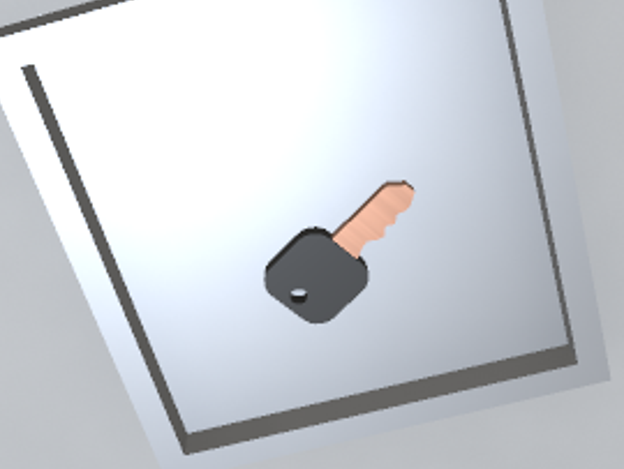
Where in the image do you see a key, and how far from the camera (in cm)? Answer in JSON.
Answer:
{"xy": [333, 257], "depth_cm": 20.4}

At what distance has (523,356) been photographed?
0.729ft

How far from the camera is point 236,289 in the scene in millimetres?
211

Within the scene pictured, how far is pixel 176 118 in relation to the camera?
0.190m

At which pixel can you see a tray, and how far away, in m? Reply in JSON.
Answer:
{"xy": [296, 137], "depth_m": 0.193}

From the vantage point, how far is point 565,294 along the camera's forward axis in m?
0.205

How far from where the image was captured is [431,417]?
221 mm
